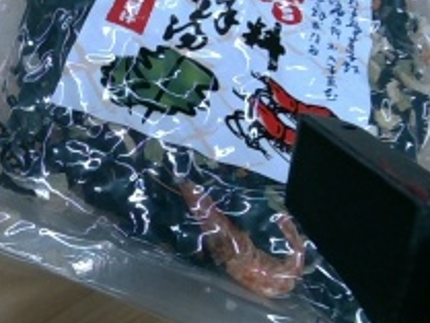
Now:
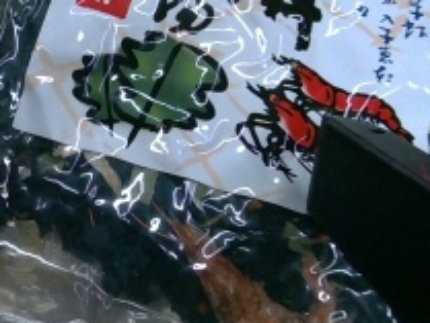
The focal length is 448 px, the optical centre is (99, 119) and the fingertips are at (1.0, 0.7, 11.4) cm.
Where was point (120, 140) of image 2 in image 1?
[137, 117]
